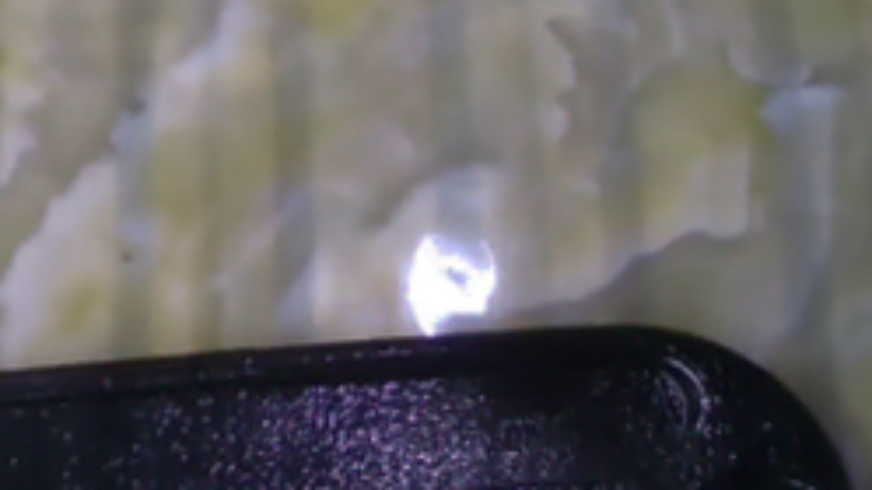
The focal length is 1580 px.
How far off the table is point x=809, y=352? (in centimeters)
0.0
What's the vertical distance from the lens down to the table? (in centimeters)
35.3
